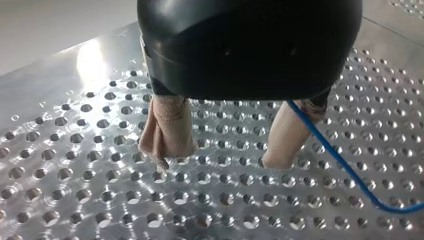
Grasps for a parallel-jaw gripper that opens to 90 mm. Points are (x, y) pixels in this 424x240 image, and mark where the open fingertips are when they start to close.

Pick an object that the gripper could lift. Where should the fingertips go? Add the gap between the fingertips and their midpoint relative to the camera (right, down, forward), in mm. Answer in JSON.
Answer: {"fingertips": [[292, 144], [385, 206]], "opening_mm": 68, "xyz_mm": [79, 29, 200]}

